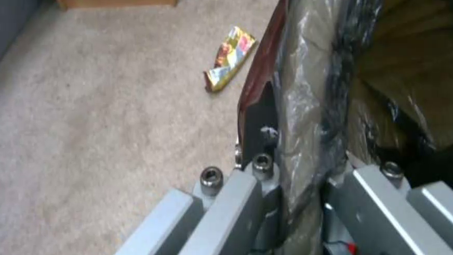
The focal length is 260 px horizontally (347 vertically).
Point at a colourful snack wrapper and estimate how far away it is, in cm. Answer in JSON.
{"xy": [238, 45], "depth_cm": 70.1}
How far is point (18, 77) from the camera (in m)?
0.689
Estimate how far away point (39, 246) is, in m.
0.443
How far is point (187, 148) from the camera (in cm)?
54.8
